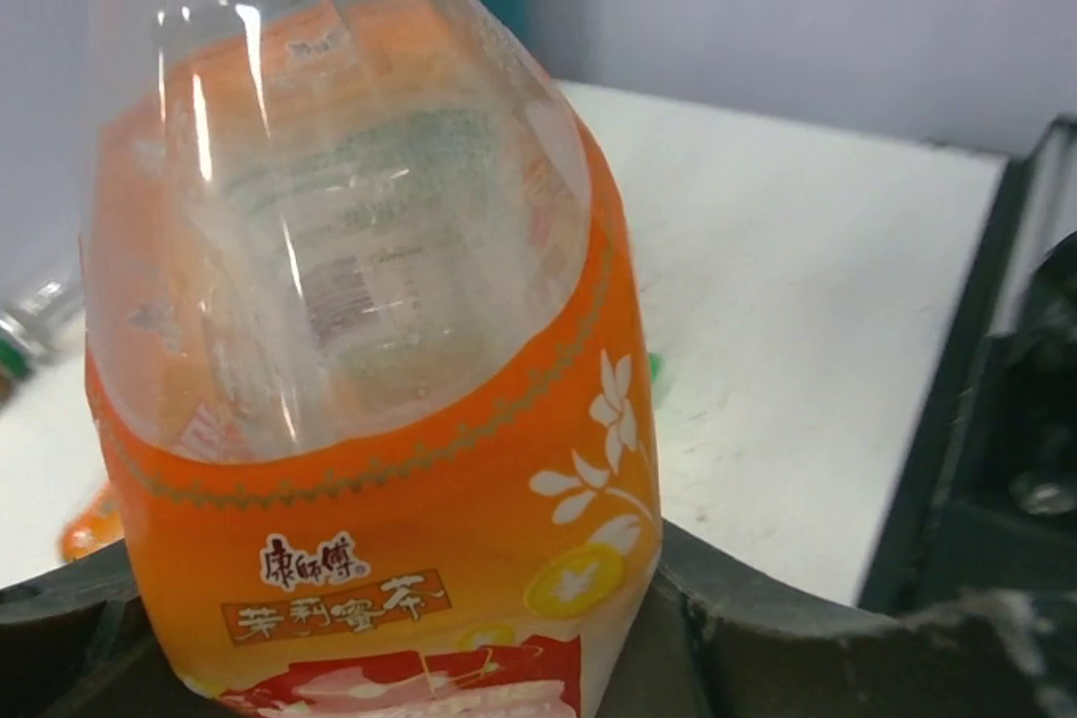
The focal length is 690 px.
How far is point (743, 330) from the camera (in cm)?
53.1
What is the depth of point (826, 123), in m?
0.693
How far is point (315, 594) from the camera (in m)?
0.065
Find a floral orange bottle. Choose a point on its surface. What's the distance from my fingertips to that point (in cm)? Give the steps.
Where the fingertips would meet: at (433, 469), depth ~ 14.9 cm
Floral orange bottle: at (369, 359), depth ~ 6.5 cm
Ahead = object depth - fingertip depth = 6.5 - 14.9 = -8.4 cm
Right of the fingertips ~ -0.3 cm
Down from the fingertips ~ -2.0 cm
Straight-line distance = sqrt(ahead**2 + right**2 + down**2) = sqrt((-8.4)**2 + (-0.3)**2 + (-2.0)**2) = 8.6 cm
